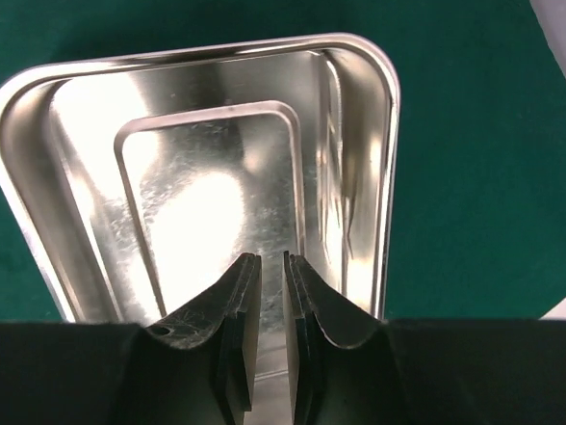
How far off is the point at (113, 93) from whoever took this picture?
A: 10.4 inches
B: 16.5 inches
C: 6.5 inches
C
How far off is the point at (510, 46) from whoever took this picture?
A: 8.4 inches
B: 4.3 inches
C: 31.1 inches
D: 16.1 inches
A
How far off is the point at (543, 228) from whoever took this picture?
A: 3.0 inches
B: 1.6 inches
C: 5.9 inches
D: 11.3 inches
D
